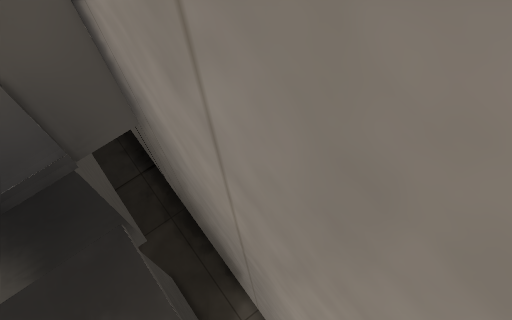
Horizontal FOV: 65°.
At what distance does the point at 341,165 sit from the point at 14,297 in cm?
124.3

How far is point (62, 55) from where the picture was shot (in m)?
0.888

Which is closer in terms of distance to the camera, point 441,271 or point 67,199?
point 441,271

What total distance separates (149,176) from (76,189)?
2.694ft

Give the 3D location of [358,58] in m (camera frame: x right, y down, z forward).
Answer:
(0.035, -0.035, 0.138)

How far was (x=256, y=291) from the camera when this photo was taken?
4.010ft

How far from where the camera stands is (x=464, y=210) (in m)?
0.137

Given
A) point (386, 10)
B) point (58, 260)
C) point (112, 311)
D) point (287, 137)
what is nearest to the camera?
point (386, 10)

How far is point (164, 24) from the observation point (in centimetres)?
32.7

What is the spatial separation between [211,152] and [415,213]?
344mm

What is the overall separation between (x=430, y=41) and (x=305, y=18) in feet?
0.184

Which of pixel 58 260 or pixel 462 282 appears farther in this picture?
pixel 58 260

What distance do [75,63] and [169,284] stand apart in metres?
0.980

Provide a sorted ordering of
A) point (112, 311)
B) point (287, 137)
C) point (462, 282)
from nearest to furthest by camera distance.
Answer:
point (462, 282)
point (287, 137)
point (112, 311)

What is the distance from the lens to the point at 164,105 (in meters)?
0.592

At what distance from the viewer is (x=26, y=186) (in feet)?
3.574

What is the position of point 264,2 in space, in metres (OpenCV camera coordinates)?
(0.004, -0.066, 0.170)

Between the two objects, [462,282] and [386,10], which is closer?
[386,10]

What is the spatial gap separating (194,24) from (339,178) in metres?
0.140

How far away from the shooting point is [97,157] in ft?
7.058

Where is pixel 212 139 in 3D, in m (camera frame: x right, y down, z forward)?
(-0.047, -0.022, 0.435)

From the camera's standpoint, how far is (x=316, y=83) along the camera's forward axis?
0.173 meters

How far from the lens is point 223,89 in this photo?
0.293m
